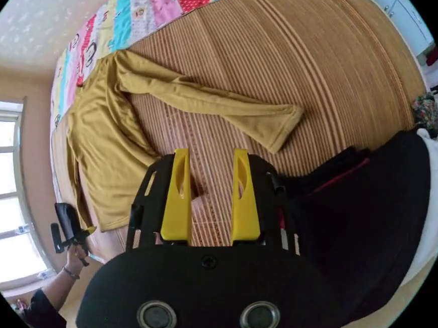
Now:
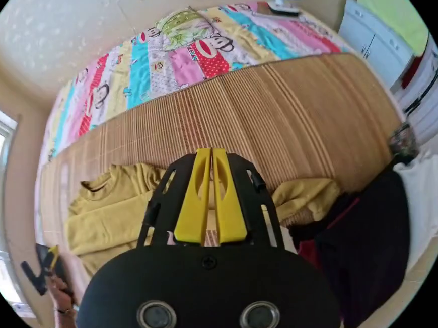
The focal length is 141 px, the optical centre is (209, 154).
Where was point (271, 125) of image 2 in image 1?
[253, 53]
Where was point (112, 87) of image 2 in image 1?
[99, 43]
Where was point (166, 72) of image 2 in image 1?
[146, 16]
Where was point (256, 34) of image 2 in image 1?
out of view
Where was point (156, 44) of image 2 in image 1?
out of view
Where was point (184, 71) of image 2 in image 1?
[163, 11]
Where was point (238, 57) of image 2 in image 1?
out of view
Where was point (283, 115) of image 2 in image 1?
[269, 42]
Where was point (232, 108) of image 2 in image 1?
[209, 39]
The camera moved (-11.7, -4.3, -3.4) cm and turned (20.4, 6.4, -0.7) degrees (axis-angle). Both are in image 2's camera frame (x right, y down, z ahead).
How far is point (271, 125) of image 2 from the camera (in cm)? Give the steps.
Same point in image 1: (253, 53)
Lens distortion: too large to triangulate
Estimated depth: about 40.8 cm
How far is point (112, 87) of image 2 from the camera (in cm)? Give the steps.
Same point in image 1: (99, 43)
Lens distortion: too large to triangulate
Estimated depth: about 62.5 cm
